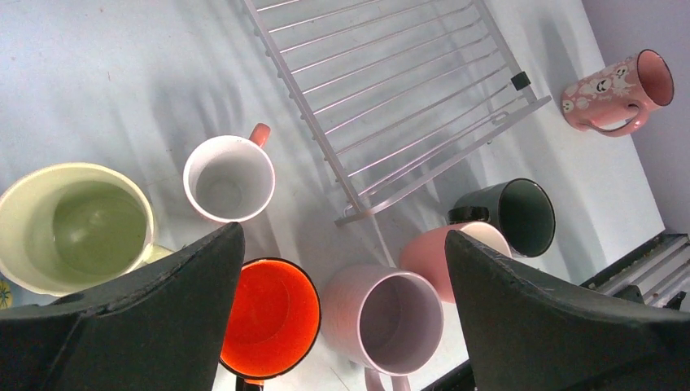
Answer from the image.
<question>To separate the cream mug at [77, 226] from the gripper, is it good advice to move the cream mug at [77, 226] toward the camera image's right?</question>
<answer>no</answer>
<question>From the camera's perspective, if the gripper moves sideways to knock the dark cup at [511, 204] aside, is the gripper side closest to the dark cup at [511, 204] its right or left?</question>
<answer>right</answer>
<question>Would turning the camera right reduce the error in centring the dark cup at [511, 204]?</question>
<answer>yes</answer>
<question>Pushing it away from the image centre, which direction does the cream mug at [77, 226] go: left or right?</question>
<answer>left</answer>
